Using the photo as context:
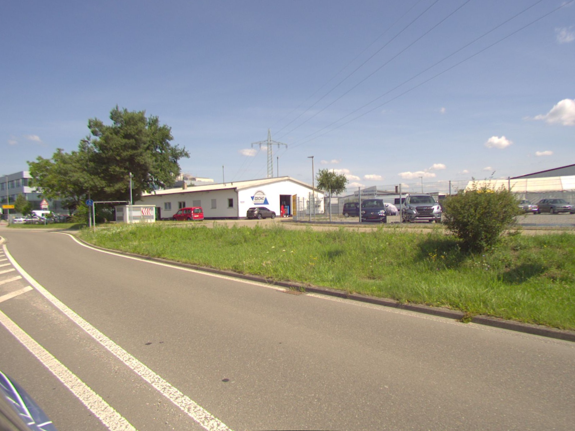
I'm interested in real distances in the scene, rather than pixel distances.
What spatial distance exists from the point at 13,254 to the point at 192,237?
8345mm

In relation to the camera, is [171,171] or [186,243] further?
[171,171]

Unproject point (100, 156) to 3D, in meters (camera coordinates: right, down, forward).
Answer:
(-17.92, -5.53, 34.98)

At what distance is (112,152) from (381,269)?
32035 mm

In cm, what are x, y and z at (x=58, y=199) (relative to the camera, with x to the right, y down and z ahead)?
(-3181, -209, 5091)

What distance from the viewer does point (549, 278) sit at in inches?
227

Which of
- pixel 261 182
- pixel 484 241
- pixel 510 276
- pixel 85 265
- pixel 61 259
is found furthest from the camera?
pixel 261 182

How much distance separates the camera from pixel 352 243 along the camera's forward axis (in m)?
9.10

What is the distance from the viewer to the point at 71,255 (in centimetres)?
1423

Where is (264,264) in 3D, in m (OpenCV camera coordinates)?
(-0.51, 1.08, 8.13)

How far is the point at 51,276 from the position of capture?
937 cm

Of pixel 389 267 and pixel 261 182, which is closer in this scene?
pixel 389 267

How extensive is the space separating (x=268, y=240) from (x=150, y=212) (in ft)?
69.8

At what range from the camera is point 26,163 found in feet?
172

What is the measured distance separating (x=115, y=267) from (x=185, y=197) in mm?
44916

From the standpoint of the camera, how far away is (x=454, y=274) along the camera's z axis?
21.9 feet

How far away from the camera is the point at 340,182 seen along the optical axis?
56799 mm

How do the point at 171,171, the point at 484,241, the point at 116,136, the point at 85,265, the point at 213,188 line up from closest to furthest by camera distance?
the point at 484,241 → the point at 85,265 → the point at 116,136 → the point at 171,171 → the point at 213,188

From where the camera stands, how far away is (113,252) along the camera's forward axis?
14.6 meters

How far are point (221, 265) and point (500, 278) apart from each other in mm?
6233

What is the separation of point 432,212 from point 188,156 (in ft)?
118

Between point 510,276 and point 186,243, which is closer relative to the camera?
point 510,276

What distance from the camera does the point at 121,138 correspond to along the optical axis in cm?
3361
